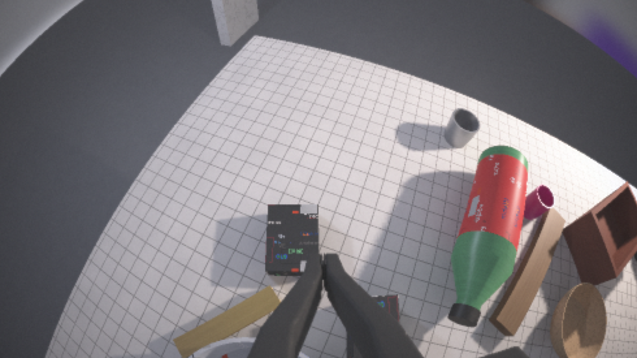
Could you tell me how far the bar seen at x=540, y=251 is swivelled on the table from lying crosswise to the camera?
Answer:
43 degrees
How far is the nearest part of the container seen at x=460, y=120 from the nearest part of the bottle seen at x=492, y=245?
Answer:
0.028 meters
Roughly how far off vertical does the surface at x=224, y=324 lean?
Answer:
90 degrees
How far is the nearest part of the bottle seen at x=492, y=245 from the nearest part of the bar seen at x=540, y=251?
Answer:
0.029 meters
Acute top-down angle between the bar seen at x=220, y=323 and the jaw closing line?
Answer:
34 degrees
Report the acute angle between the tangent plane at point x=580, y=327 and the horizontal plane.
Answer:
2 degrees
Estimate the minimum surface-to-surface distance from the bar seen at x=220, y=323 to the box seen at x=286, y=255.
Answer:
0.012 meters
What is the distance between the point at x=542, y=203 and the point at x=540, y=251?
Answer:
0.059 meters
